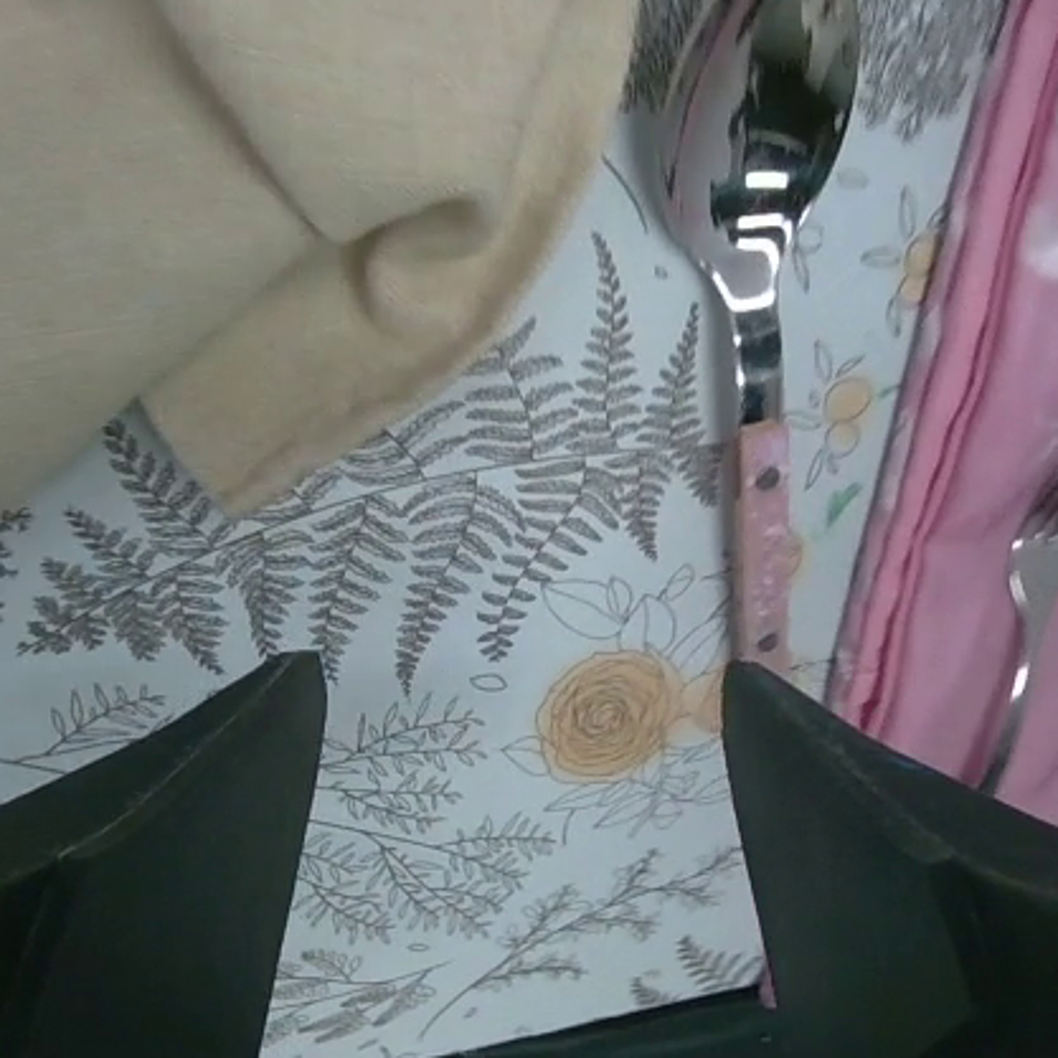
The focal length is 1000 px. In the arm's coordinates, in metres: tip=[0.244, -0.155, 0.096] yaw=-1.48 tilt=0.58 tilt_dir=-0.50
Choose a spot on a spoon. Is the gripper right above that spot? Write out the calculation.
Spoon: pixel (759, 105)
Where the gripper would land: (401, 511)
Offset right in the picture ≈ 0.065 m
Offset up in the picture ≈ 0.080 m
Picture right, in the arm's axes = (cos(yaw), sin(yaw)) = (cos(-1.48), sin(-1.48)) = (0.091, -0.996)
Picture up, in the arm's axes = (-sin(yaw), cos(yaw)) = (0.996, 0.091)
Move = offset right × picture right + offset up × picture up = 0.065 × (0.091, -0.996) + 0.080 × (0.996, 0.091) = (0.086, -0.057) m
Goal = tip + move = (0.244, -0.155) + (0.086, -0.057) = (0.330, -0.212) m
Length of the move = √(0.086² + (-0.057)²) = 0.103 m
Lined up (within 0.02 m)? 0.103 ≥ 0.02, so no
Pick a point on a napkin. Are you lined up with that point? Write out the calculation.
Napkin: pixel (234, 183)
Where the gripper would land: (401, 511)
Offset right in the picture ≈ -0.030 m
Offset up in the picture ≈ 0.069 m
Picture right, in the arm's axes = (cos(yaw), sin(yaw)) = (cos(-1.48), sin(-1.48)) = (0.091, -0.996)
Picture up, in the arm's axes = (-sin(yaw), cos(yaw)) = (0.996, 0.091)
Move = offset right × picture right + offset up × picture up = -0.030 × (0.091, -0.996) + 0.069 × (0.996, 0.091) = (0.066, 0.036) m
Goal = tip + move = (0.244, -0.155) + (0.066, 0.036) = (0.310, -0.119) m
Length of the move = √(0.066² + 0.036²) = 0.075 m
Lined up (within 0.02 m)? 0.075 ≥ 0.02, so no
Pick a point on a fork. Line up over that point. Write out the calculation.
Fork: pixel (1046, 536)
Where the gripper would land: (401, 511)
Offset right in the picture ≈ 0.177 m
Offset up in the picture ≈ -0.026 m
Picture right, in the arm's axes = (cos(yaw), sin(yaw)) = (cos(-1.48), sin(-1.48)) = (0.091, -0.996)
Picture up, in the arm's axes = (-sin(yaw), cos(yaw)) = (0.996, 0.091)
Move = offset right × picture right + offset up × picture up = 0.177 × (0.091, -0.996) + (-0.026) × (0.996, 0.091) = (-0.010, -0.179) m
Goal = tip + move = (0.244, -0.155) + (-0.010, -0.179) = (0.234, -0.334) m
Length of the move = √((-0.010)² + (-0.179)²) = 0.179 m
Lined up already (within 0.02 m)? 0.179 ≥ 0.02, so no
